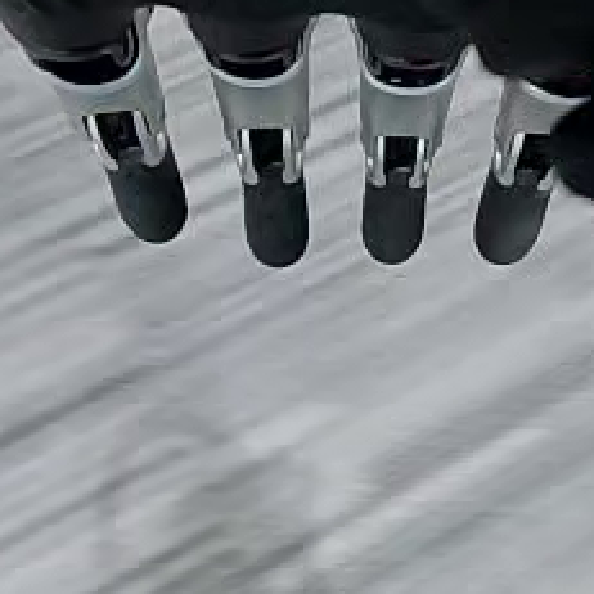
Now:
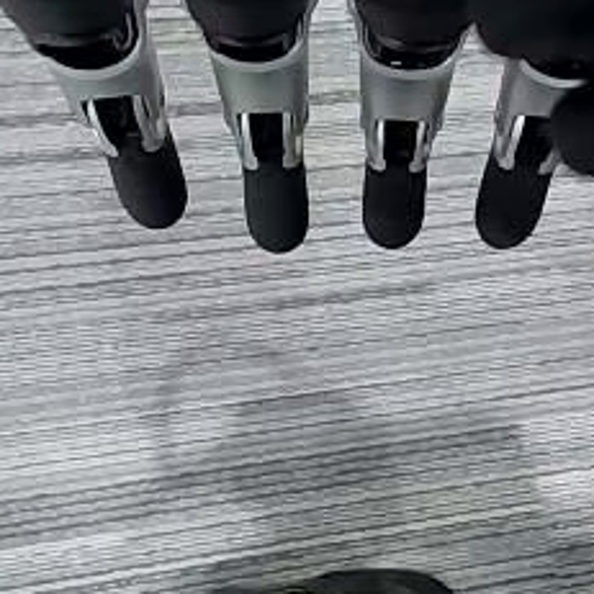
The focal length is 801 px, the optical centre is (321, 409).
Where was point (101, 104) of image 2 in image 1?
on the gripper
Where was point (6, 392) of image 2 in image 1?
[382, 380]
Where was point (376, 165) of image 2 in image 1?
on the gripper
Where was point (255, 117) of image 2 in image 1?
on the gripper
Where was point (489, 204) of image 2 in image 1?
on the gripper
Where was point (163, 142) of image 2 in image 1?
on the gripper
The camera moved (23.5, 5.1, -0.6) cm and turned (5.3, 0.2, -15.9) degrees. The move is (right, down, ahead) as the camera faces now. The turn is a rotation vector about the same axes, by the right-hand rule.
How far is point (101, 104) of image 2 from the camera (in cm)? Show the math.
In image 1: it moves with the camera, so can't triangulate
Depth by eye ≈ 14.1 cm
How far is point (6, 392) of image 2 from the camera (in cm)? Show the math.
In image 1: (382, 380)
Lens distortion: small
Without the rotation = (382, 380) rotated by (-5.3, -0.2, 15.9) degrees = (375, 471)
Parallax in x = 375 - 6 = 369 px
Pixels from centre = 375 - 321 = 54 px
Depth = (focal length · move right - pixels from centre · move ahead) / parallax = (801 · 23.5 - 54 · (-0.6)) / 369 = (18823.5 - (-32.4)) / 369 = 18855.9 / 369 = 51.1 cm
